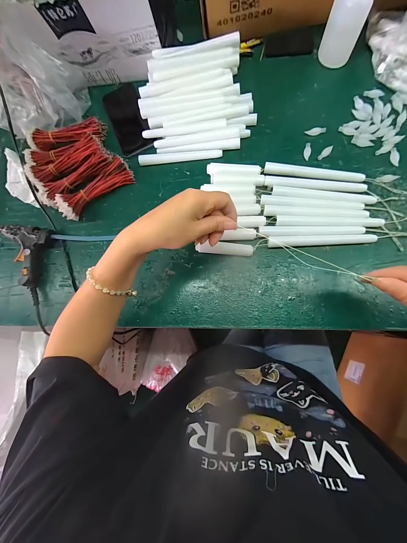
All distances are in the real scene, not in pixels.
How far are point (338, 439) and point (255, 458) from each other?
9.8cm

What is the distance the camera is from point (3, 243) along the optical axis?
432mm

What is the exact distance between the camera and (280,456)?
203 millimetres

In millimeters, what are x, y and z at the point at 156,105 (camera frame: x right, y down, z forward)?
(-84, -296, 386)

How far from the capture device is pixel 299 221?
33.2cm

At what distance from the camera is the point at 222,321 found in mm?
334

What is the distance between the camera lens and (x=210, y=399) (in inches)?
11.76

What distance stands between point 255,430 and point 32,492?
0.202 m

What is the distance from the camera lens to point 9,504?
0.162 metres

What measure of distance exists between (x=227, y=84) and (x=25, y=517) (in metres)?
0.562

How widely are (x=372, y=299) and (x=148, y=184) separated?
0.403 metres

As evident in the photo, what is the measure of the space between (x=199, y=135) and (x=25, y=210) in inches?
14.32

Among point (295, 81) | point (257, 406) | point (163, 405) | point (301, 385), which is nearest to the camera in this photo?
point (257, 406)

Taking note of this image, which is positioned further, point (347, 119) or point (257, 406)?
point (347, 119)

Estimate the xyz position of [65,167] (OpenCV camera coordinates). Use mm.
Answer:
(-255, -192, 400)

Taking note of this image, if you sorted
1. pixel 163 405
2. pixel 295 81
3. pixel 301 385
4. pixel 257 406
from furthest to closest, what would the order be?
pixel 295 81 → pixel 301 385 → pixel 163 405 → pixel 257 406

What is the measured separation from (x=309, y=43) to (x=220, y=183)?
1.050ft

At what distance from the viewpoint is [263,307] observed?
12.86 inches

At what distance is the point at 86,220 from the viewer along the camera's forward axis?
405 millimetres

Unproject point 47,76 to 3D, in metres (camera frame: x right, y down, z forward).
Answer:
(-0.258, -0.321, 0.357)

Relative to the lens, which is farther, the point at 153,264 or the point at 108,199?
the point at 108,199

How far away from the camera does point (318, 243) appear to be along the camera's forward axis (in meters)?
0.329
